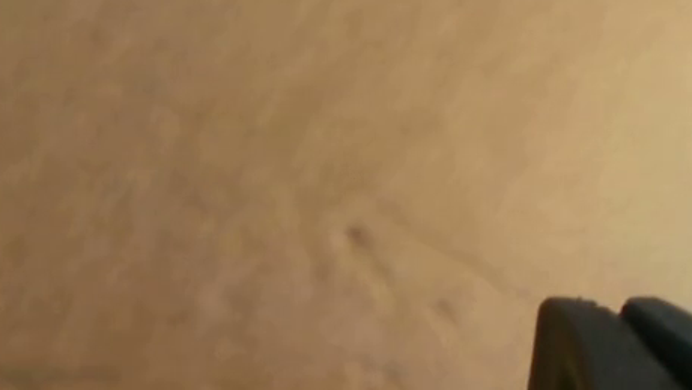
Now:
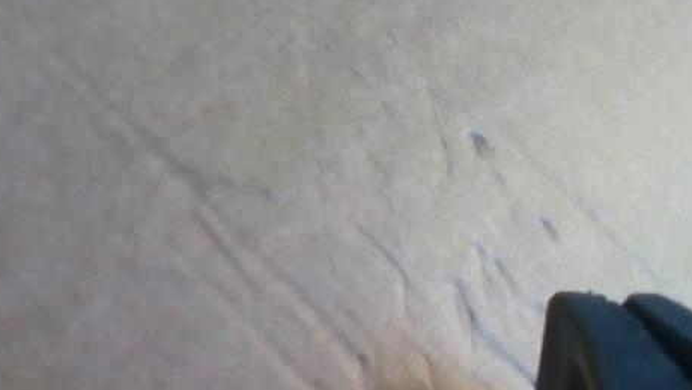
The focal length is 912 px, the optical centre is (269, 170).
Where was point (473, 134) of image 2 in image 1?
[347, 231]
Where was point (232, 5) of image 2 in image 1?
[62, 177]
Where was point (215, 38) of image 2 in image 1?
[44, 220]
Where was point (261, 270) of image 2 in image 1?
out of view
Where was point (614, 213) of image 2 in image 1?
[523, 267]
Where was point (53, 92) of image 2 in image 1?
out of view
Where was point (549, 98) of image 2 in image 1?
[436, 160]
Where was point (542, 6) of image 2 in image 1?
[422, 59]
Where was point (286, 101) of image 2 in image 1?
[127, 264]
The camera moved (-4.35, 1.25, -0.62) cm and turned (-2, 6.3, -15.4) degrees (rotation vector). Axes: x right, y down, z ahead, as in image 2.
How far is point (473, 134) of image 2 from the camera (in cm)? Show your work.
Match in image 1: (347, 231)
Lens distortion: small
Without the rotation = (347, 231) rotated by (2, -6.3, 15.4) degrees = (233, 204)
Disparity in x = 233 - 473 = -240 px
Pixels from centre = 233 - 269 = -36 px
Depth = (focal length × move right - pixels from centre × move ahead) / disparity = (912 × (-4.35) - (-36) × (-0.62)) / (-240) = (-3967.2 - 22.32) / (-240) = -3989.52 / (-240) = 16.6 cm
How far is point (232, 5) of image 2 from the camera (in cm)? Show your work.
Match in image 1: (62, 177)
Lens distortion: small
Without the rotation = (62, 177) rotated by (2, -6.3, 15.4) degrees = (-36, 74)
Disparity in x = -36 - 232 = -268 px
Pixels from centre = -36 - 269 = -305 px
Depth = (focal length × move right - pixels from centre × move ahead) / disparity = (912 × (-4.35) - (-305) × (-0.62)) / (-268) = (-3967.2 - 189.1) / (-268) = -4156.3 / (-268) = 15.5 cm
